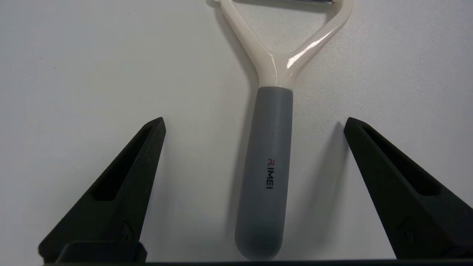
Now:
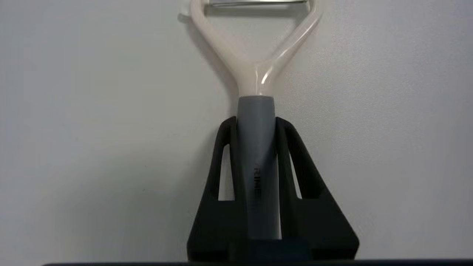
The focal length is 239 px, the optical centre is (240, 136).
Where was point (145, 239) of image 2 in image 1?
[147, 235]
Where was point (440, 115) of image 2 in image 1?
[446, 113]
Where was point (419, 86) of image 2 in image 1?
[426, 84]
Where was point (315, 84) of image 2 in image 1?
[321, 80]
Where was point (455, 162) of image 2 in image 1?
[460, 161]
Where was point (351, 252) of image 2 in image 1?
on the gripper
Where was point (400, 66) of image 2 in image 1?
[407, 63]
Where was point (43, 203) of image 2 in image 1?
[44, 197]
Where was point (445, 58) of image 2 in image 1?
[452, 55]
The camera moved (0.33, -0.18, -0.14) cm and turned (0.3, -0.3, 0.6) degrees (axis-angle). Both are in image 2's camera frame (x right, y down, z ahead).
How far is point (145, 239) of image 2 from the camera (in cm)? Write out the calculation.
In image 1: (147, 235)
Lens distortion: small
With the camera's turn undone = (147, 235) rotated by (-0.3, 0.3, -0.6) degrees = (149, 237)
Disparity in x = 149 − 145 = 4 px, too small to triangulate
Depth ≈ 13.7 cm
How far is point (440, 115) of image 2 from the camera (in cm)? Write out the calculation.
In image 1: (446, 113)
Lens distortion: small
With the camera's turn undone = (446, 113) rotated by (-0.3, 0.3, -0.6) degrees = (448, 112)
Disparity in x = 448 − 440 = 8 px, too small to triangulate
Depth ≈ 13.5 cm
